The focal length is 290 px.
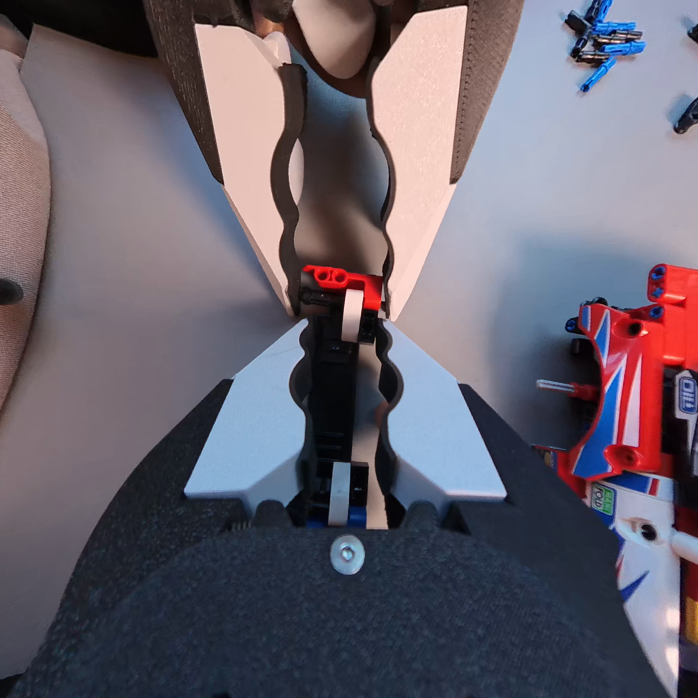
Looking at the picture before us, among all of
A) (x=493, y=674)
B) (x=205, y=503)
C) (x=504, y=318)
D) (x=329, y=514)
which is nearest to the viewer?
(x=493, y=674)

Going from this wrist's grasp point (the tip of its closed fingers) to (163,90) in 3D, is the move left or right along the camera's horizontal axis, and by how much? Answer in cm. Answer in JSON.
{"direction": "left", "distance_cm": 10.8}

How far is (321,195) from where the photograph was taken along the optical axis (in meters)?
0.164

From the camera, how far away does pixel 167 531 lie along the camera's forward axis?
0.056 m

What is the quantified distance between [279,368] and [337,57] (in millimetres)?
109

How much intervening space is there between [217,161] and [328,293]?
0.066m

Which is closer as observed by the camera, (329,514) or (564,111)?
(329,514)

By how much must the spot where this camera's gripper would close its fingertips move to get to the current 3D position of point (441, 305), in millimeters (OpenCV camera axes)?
(50, -9, 5)

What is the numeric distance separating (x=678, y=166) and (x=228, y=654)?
28.5 cm

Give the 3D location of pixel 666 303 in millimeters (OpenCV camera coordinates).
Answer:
(123, -18, 114)

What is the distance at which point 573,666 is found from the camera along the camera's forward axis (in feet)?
0.127

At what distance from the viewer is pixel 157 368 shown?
0.152 meters

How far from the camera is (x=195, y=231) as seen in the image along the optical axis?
161 millimetres

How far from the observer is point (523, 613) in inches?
1.70

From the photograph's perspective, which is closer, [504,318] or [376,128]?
[376,128]

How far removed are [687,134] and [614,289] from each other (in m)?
0.109

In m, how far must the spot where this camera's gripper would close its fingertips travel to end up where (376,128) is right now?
0.082

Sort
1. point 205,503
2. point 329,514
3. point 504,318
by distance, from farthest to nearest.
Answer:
point 504,318 → point 329,514 → point 205,503

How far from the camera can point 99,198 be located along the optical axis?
16.2 centimetres

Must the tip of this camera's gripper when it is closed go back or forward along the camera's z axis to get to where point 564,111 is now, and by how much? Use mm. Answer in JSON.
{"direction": "forward", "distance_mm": 20}

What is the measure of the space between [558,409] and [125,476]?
0.727ft

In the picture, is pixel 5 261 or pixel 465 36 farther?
pixel 5 261

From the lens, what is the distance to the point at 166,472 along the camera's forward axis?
67mm

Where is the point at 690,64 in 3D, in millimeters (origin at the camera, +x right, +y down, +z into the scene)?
(207, -172, 178)

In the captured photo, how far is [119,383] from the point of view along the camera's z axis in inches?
5.93

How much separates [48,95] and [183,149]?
0.281 feet

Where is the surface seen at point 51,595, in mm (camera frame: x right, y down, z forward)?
(-140, 116, 138)
